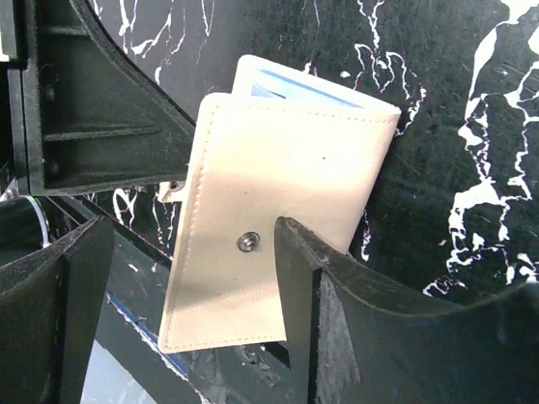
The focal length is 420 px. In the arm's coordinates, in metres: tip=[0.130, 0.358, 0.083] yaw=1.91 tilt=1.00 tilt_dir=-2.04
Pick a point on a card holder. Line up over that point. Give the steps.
Card holder: pixel (288, 155)
Going straight down, the gripper lands at: (191, 225)
Offset right in the picture ≈ 0.026 m
Offset up in the picture ≈ 0.026 m
Picture right, in the arm's axes = (cos(yaw), sin(yaw)) = (cos(1.91), sin(1.91)) = (-0.333, 0.943)
Picture up, in the arm's axes = (-sin(yaw), cos(yaw)) = (-0.943, -0.333)
Move = offset right · picture right + offset up · picture up = 0.026 · (-0.333, 0.943) + 0.026 · (-0.943, -0.333) = (-0.033, 0.016) m
Goal = tip + move = (0.130, 0.358) + (-0.033, 0.016) = (0.097, 0.374) m
Distance to move = √((-0.033)² + 0.016²) = 0.037 m
Lined up to begin with (within 0.02 m)? 0.037 ≥ 0.02, so no
